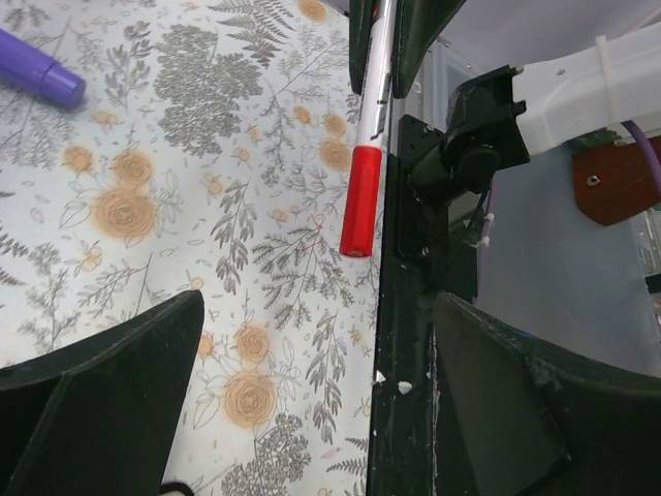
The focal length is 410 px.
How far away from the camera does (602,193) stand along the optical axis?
60.1 centimetres

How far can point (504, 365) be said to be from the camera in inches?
3.62

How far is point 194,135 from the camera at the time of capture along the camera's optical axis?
36.5 centimetres

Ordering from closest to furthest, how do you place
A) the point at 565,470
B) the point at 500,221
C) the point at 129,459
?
the point at 565,470
the point at 129,459
the point at 500,221

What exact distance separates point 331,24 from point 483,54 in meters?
0.270

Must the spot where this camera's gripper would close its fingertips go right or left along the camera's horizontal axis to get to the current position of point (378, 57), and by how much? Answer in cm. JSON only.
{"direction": "right", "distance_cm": 2.1}

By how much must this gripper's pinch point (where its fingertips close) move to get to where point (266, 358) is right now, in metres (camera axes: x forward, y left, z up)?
(0.173, 0.043, -0.067)

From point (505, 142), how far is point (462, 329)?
0.937ft

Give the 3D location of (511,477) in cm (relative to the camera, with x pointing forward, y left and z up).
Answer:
(8.9, -4.2, -5.0)

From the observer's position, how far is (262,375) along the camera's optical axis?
1.038 feet

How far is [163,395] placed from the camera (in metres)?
0.112

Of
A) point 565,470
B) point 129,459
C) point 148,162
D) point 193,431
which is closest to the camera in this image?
point 565,470

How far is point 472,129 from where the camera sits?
1.142ft

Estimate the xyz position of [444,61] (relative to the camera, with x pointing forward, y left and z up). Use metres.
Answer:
(0.601, -0.183, 0.284)

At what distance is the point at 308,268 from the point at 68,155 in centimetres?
21.2

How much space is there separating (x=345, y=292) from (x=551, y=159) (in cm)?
47.0

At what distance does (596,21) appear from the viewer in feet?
1.832

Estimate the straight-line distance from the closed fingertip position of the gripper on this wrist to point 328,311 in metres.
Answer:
0.217

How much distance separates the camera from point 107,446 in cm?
8.3

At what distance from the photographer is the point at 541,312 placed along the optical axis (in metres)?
0.500

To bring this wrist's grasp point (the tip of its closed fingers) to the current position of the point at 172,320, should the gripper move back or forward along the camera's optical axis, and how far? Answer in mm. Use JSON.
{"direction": "back", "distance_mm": 31}

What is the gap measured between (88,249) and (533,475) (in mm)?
303

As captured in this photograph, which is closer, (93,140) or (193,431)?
(193,431)

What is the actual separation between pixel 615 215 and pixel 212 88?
611mm

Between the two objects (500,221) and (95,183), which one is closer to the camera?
(95,183)

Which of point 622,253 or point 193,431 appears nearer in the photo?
point 193,431

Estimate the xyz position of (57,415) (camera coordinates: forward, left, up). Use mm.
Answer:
(67, 44, -27)
